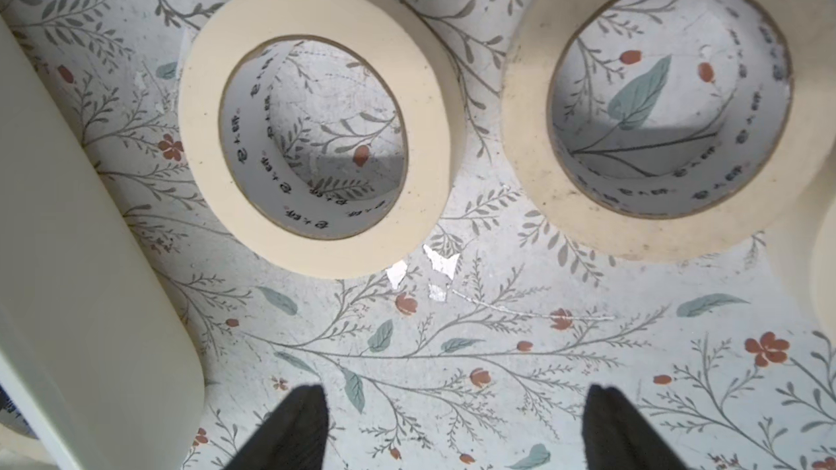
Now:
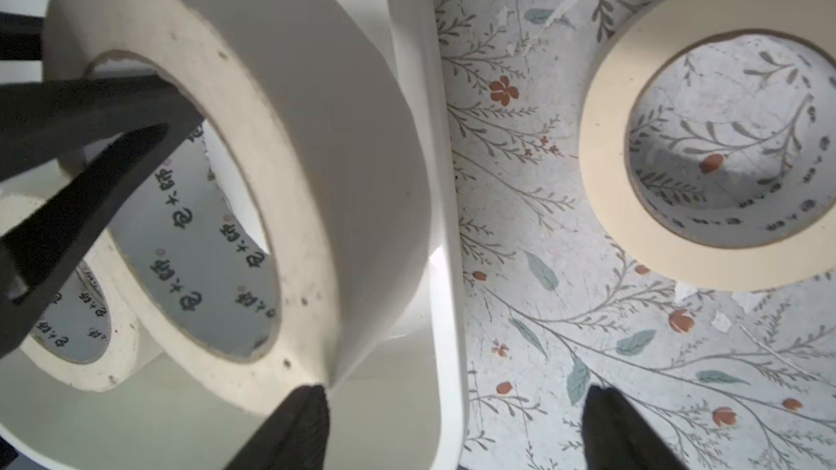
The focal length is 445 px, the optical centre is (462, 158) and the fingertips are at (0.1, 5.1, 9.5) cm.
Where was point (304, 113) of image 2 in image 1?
out of view
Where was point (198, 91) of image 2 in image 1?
out of view
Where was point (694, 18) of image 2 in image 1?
[223, 45]
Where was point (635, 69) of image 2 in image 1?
[205, 104]
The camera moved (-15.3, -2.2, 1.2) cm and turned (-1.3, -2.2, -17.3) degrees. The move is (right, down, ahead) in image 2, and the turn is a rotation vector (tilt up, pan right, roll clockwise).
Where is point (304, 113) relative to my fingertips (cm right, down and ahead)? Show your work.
Same point in image 1: out of view, so can't triangulate
Depth by eye ≈ 9.6 cm
Right of the camera = (x − centre x) × depth / focal length = (304 − 462) × 9.6 / 445 = -3.4 cm
Down from the camera = (y − centre y) × depth / focal length = (113 − 158) × 9.6 / 445 = -1.0 cm
From the fingertips = (right, down, depth) − fingertips = (-3.4, -1.0, 9.6) − (0.1, 5.1, 9.5) = (-3.5, -6.1, 0.1) cm
Between the fingers? no
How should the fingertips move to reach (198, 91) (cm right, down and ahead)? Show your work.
Same point in image 1: out of view, so can't triangulate
Depth by eye ≈ 9.9 cm
Right of the camera = (x − centre x) × depth / focal length = (198 − 462) × 9.9 / 445 = -5.9 cm
Down from the camera = (y − centre y) × depth / focal length = (91 − 158) × 9.9 / 445 = -1.5 cm
From the fingertips = (right, down, depth) − fingertips = (-5.9, -1.5, 9.9) − (0.1, 5.1, 9.5) = (-6.0, -6.6, 0.4) cm
Between the fingers? no
